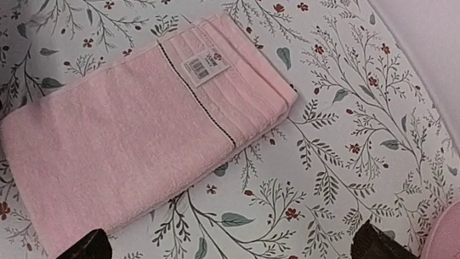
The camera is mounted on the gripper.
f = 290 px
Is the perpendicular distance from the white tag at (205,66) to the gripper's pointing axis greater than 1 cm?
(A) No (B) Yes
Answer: B
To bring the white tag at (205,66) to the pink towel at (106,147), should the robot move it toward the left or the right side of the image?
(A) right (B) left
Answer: B
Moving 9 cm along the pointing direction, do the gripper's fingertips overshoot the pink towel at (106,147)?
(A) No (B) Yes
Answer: A
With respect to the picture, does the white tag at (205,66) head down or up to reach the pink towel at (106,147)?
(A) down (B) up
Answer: A
